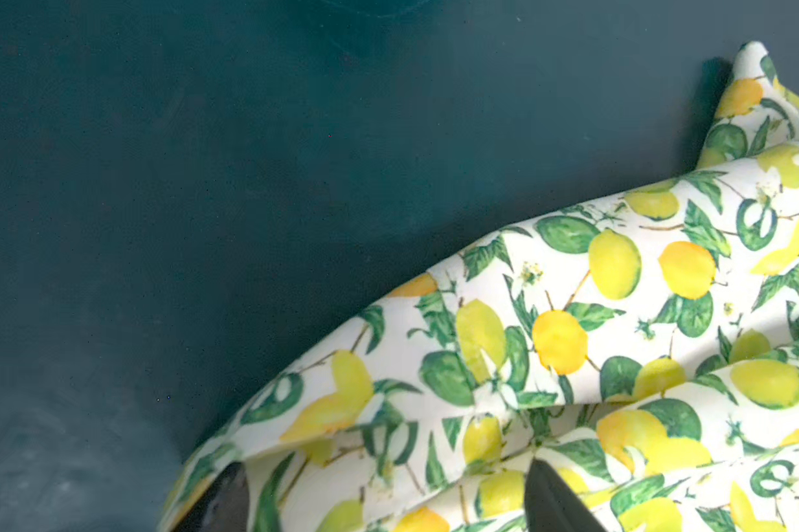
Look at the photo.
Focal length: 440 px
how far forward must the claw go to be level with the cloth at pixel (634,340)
~6.3 centimetres

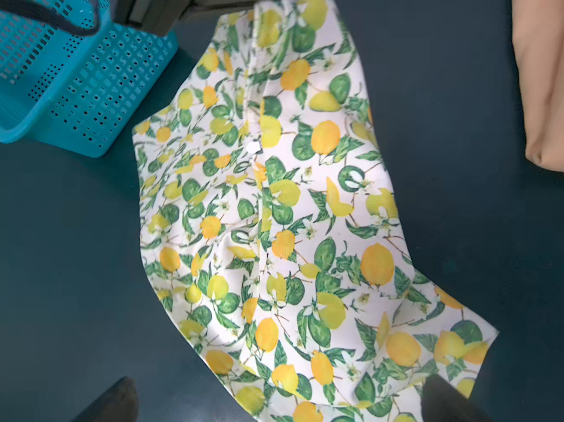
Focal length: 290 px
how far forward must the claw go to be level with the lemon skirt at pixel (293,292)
~10.2 centimetres

